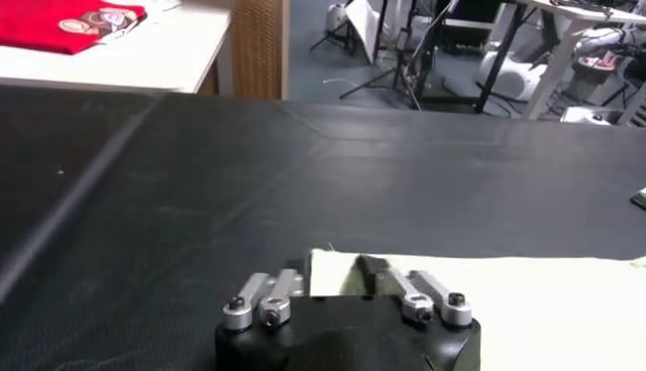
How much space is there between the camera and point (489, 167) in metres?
0.345

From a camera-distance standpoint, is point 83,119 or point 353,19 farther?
point 353,19

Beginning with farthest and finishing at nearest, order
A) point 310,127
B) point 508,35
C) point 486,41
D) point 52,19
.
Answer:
point 486,41
point 508,35
point 52,19
point 310,127

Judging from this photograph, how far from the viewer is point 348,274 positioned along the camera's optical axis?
0.242m

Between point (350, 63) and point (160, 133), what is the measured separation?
2751 mm

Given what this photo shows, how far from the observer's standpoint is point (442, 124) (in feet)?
1.334

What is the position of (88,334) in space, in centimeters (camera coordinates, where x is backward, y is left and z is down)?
(-17.5, 12.5, 7.9)

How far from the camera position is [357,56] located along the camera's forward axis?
2.984 m

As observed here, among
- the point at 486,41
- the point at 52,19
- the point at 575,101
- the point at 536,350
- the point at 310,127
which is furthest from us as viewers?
the point at 486,41

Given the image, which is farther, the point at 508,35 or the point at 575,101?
the point at 575,101

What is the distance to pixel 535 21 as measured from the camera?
2.672 metres

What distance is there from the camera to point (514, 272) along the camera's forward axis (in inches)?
9.99

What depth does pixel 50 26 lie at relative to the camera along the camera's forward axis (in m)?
0.482

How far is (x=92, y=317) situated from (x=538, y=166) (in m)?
0.412

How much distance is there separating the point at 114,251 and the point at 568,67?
135.98 inches

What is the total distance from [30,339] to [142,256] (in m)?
0.065

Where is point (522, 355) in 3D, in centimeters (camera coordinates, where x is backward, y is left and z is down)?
(-21.9, -13.3, 11.2)

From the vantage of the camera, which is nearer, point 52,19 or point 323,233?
point 323,233

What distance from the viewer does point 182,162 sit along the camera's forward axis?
296mm

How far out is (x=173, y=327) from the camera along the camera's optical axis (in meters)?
0.182

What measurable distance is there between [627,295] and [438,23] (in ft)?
6.322

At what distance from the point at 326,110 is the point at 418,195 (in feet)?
0.539

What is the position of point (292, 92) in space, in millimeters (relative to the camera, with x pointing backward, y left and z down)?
(-2275, 215, -648)
